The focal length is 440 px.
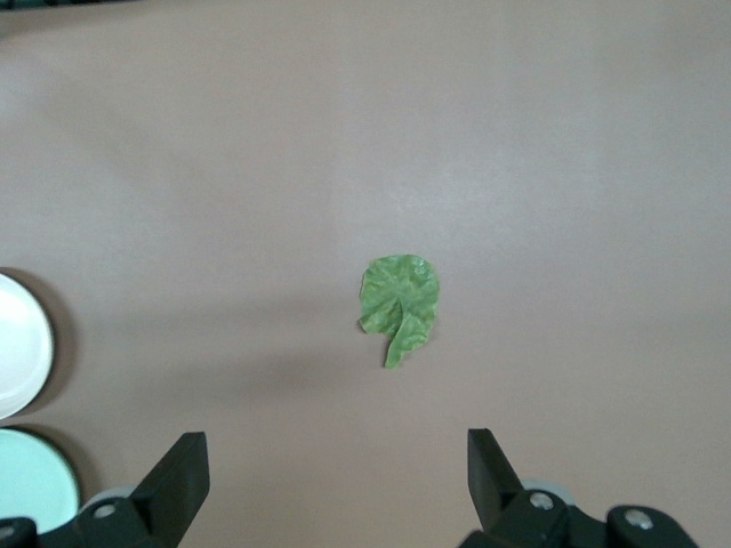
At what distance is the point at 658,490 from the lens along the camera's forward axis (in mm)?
574

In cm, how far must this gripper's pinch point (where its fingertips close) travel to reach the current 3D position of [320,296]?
40.7

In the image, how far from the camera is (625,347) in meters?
0.56

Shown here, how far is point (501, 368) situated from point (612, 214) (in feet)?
0.79

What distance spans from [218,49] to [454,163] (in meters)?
0.33

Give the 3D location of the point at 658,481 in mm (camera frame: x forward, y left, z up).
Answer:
(574, -380, -269)

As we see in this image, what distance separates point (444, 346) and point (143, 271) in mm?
400

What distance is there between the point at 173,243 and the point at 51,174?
0.18m

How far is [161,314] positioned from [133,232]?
11.2 centimetres

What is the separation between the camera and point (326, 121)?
0.55m

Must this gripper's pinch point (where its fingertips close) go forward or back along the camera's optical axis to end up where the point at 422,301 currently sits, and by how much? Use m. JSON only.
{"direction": "forward", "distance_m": 0.399}

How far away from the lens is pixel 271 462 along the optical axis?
580mm

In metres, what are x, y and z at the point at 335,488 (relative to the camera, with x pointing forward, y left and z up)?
(0.580, 0.044, -0.280)

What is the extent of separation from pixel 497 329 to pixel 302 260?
10.41 inches

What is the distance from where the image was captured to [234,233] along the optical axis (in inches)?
22.17

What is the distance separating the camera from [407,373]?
0.57 m

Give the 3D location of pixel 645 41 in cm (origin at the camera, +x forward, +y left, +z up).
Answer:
(54.1, -34.3, 29.0)

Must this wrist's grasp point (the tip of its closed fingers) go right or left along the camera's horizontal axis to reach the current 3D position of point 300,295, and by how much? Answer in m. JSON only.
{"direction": "left", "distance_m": 0.075}

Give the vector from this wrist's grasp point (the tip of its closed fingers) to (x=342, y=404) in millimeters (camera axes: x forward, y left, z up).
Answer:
(410, 23, -108)

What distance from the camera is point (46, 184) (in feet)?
1.85

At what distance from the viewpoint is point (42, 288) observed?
1.871 ft

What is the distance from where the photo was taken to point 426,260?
22.10 inches
